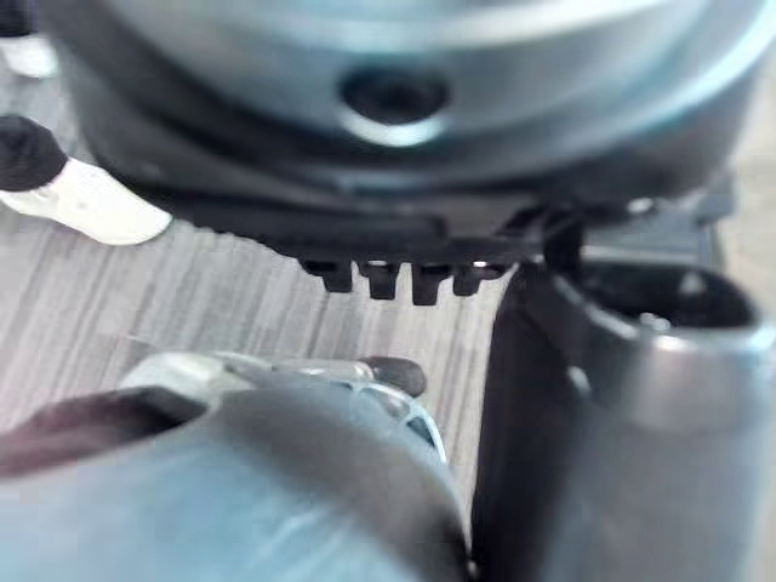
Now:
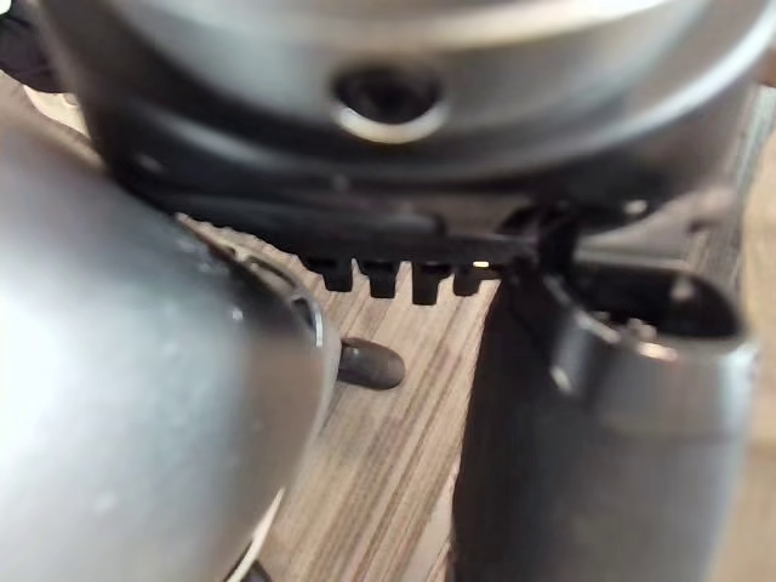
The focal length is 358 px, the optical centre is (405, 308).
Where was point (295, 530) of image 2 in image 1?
hidden
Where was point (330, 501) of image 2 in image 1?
hidden
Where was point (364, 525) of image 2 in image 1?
hidden
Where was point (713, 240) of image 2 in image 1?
hidden
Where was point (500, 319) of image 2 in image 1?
on the gripper
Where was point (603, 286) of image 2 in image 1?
on the gripper
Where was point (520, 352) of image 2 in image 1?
on the gripper
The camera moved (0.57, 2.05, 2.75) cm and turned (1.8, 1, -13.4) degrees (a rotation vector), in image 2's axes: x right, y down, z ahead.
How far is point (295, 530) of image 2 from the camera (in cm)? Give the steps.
Match in image 1: hidden, so can't triangulate
Depth ≈ 53.6 cm
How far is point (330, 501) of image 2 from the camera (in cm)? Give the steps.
Match in image 1: hidden, so can't triangulate
Depth ≈ 54.0 cm
